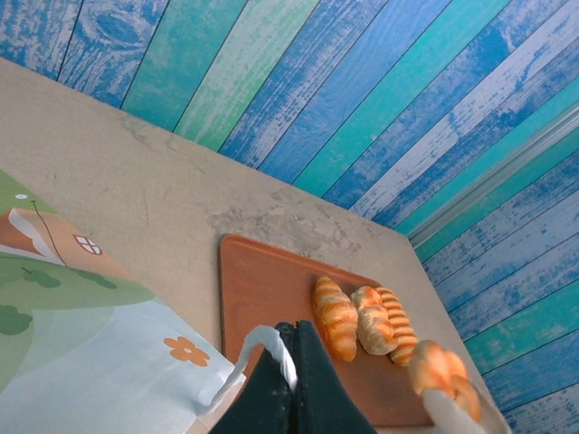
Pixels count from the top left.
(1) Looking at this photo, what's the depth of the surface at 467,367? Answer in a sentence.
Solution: In camera coordinates, the surface at 467,367 has a depth of 74.4 cm.
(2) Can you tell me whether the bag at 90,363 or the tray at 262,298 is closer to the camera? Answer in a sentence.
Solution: Of the bag at 90,363 and the tray at 262,298, the lower depth value goes to the bag.
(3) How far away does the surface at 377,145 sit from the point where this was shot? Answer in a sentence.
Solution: The camera sees the surface at 377,145 at a depth of 78.6 cm.
